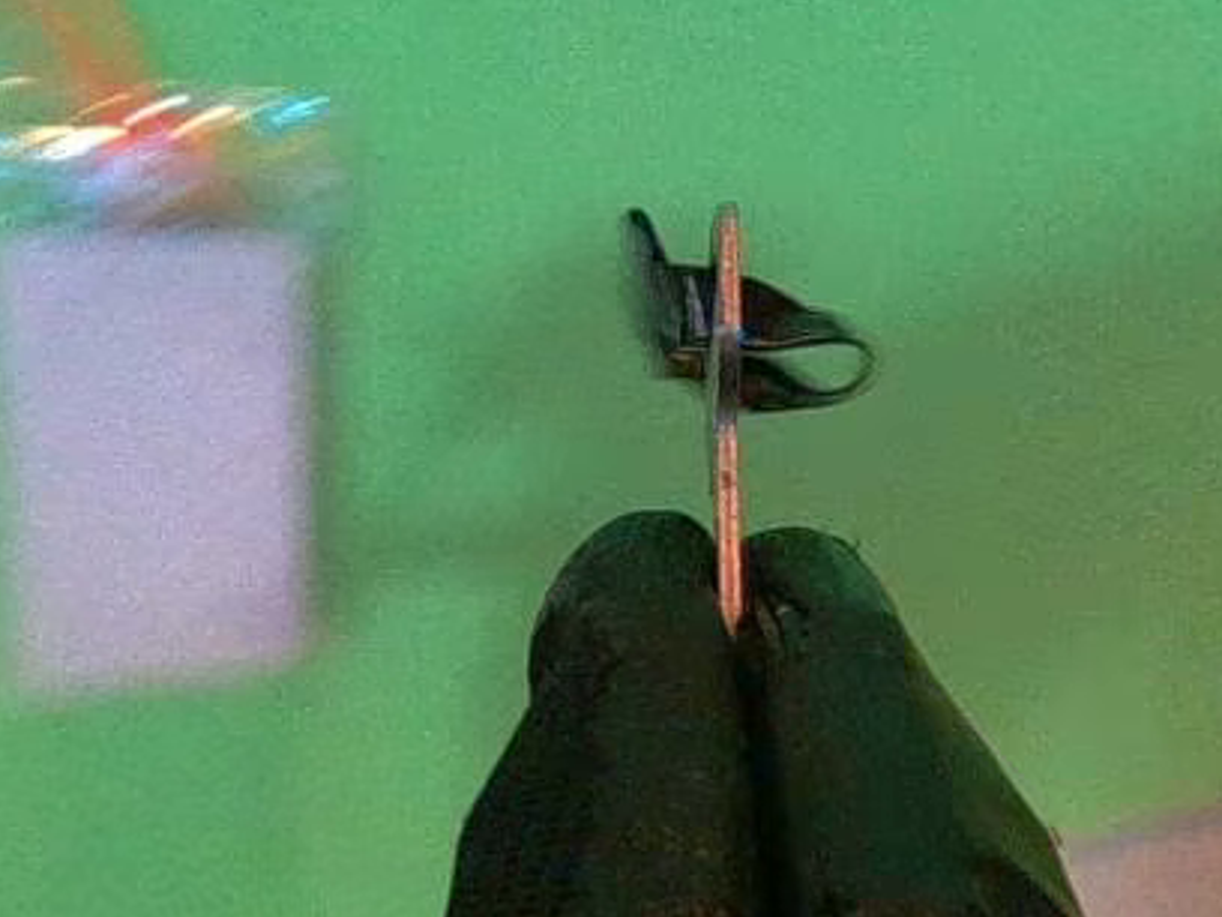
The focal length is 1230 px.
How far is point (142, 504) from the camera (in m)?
0.23
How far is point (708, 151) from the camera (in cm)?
23.4
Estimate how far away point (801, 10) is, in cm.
22.3
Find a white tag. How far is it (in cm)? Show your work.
Location: (142, 564)
Endpoints: (3, 465), (308, 448)
Size in pixels = sqrt((308 - 3)^2 + (465 - 448)^2) = 305 px
Real size ≈ 5.6 cm
Depth = focal length * real size / size in pixels = 1230 * 5.6 / 305 = 22.6 cm
